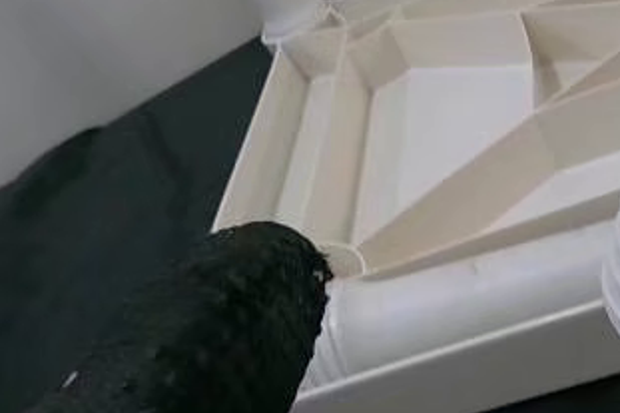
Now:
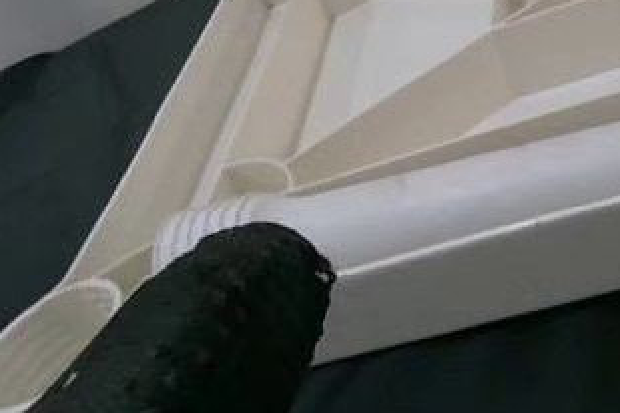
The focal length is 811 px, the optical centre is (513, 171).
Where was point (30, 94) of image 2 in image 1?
[84, 172]
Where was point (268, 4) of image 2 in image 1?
[307, 78]
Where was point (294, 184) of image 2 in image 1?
[367, 268]
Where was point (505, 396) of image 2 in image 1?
out of view
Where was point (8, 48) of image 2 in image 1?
[57, 126]
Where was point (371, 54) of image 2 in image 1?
[415, 130]
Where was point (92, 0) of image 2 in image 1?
[134, 76]
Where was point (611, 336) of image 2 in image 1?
out of view
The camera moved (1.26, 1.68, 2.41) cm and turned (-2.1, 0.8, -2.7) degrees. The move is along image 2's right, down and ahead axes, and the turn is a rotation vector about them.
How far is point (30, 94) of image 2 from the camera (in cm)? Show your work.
Same point in image 1: (84, 172)
Lens distortion: small
Corrected for the turn = (84, 172) rotated by (2.1, -0.8, 2.7) degrees = (70, 122)
Parallax in x = 70 − 30 = 40 px
Pixels from centre = 70 − 513 = -443 px
Depth = (focal length × move right − pixels from centre × move ahead) ÷ parallax = (811 × 1.26 − (-443) × 2.41) ÷ 40 = (1021.86 − (-1067.63)) ÷ 40 = 2089.49 ÷ 40 = 52.2 cm
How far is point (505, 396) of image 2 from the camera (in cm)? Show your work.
Same point in image 1: out of view, so can't triangulate
Depth by eye ≈ 20.6 cm
